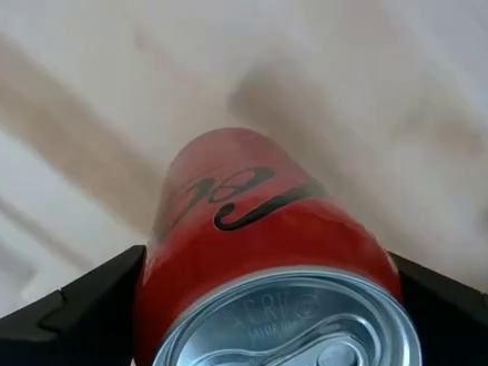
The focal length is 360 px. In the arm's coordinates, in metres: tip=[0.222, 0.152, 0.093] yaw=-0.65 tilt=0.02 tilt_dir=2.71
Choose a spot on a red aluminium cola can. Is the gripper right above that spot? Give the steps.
Red aluminium cola can: pixel (274, 300)
Spot straight below the gripper: (262, 262)
Offset right in the picture ~ -0.001 m
Offset up in the picture ~ 0.015 m (as if seen from straight overhead; perspective puts the point's pixel below the landing spot)
Picture right, in the arm's axes = (cos(yaw), sin(yaw)) = (cos(-0.65), sin(-0.65)) = (0.796, -0.605)
Picture up, in the arm's axes = (-sin(yaw), cos(yaw)) = (0.605, 0.796)
Move = offset right * picture right + offset up * picture up = -0.001 * (0.796, -0.605) + 0.015 * (0.605, 0.796) = (0.008, 0.013) m
New position = tip + move = (0.222, 0.152) + (0.008, 0.013) = (0.230, 0.165) m
Distance to move = sqrt(0.008**2 + 0.013**2) = 0.015 m
Lined up (within 0.02 m)? 0.015 < 0.02, so yes
